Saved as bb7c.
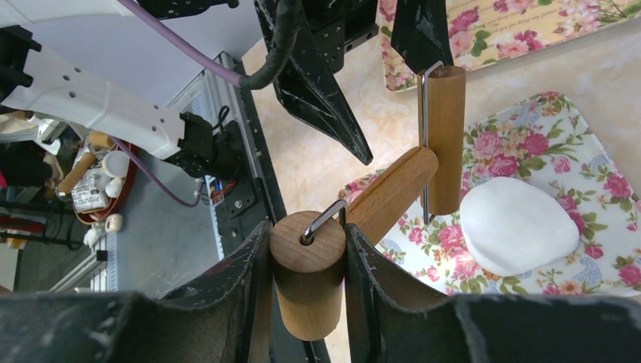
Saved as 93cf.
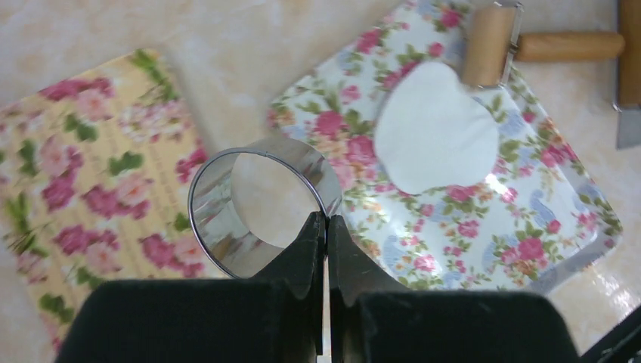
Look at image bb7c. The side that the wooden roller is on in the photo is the right.
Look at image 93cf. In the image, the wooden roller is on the right.
